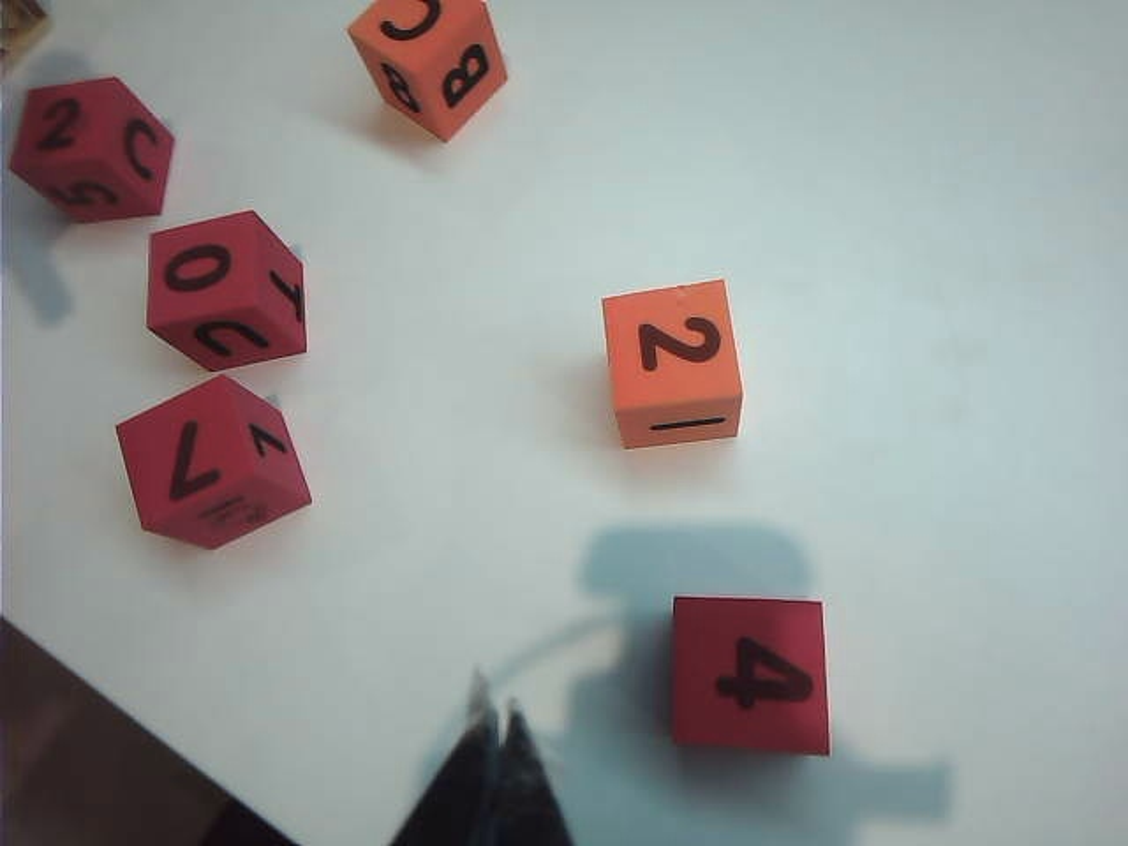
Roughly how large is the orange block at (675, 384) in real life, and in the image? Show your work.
True span ≈ 6.5 cm
Edges: (664, 290), (683, 441)
Apparent span = √((683 − 664)² + (441 − 290)²) = 152 px
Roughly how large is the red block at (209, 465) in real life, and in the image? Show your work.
True span ≈ 6.9 cm
Edges: (134, 501), (285, 429)
Apparent span = √((285 − 134)² + (501 − 429)²) = 167 px
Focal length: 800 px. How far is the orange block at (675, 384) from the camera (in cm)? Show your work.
Distance = focal length × true span ÷ apparent span = 800 × 6.5 ÷ 152 = 34.2 cm
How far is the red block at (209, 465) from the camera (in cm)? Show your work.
Distance = focal length × true span ÷ apparent span = 800 × 6.9 ÷ 167 = 33.1 cm
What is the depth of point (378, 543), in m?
0.36
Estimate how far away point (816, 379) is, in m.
0.36
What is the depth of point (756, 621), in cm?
27.9
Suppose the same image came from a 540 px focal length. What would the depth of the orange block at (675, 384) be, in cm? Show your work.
Distance = focal length × true span ÷ apparent span = 540 × 6.5 ÷ 152 = 23.1 cm
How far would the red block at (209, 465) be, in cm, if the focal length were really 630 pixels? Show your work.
Distance = focal length × true span ÷ apparent span = 630 × 6.9 ÷ 167 = 26.0 cm
